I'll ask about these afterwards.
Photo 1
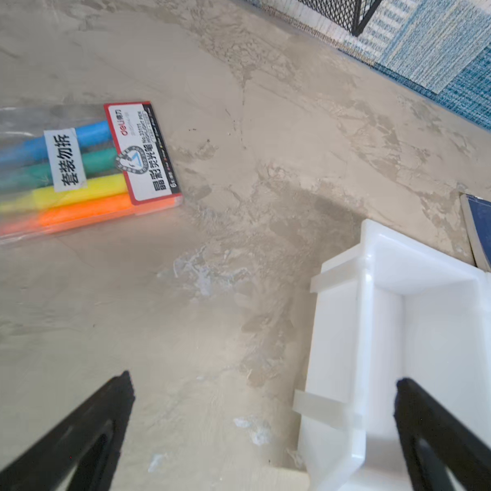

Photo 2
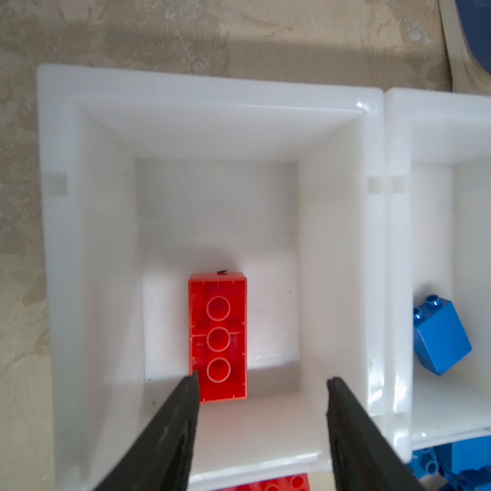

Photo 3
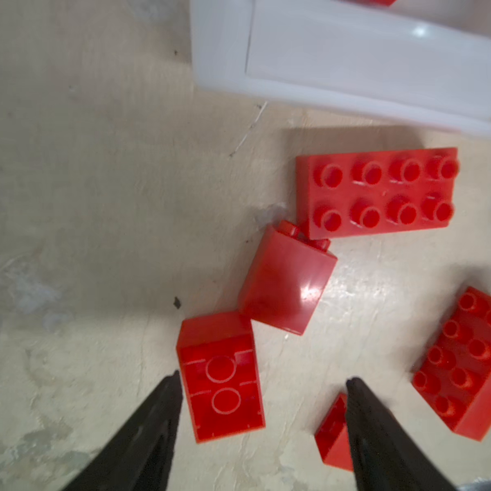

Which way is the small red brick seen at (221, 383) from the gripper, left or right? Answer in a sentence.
The small red brick seen at (221, 383) is positioned to the gripper's left.
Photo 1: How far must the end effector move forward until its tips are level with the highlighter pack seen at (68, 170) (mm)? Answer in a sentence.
The highlighter pack seen at (68, 170) lies ahead of the gripper tips, along the gripper axis, by 145 millimeters.
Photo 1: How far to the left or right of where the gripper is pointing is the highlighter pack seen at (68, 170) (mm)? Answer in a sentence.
The lateral move that lines the hand up with the highlighter pack seen at (68, 170) is 144 millimeters to the left.
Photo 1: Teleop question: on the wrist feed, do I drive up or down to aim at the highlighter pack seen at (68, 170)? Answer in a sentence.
The gripper, to aim squarely at the highlighter pack seen at (68, 170), must move in the image up.
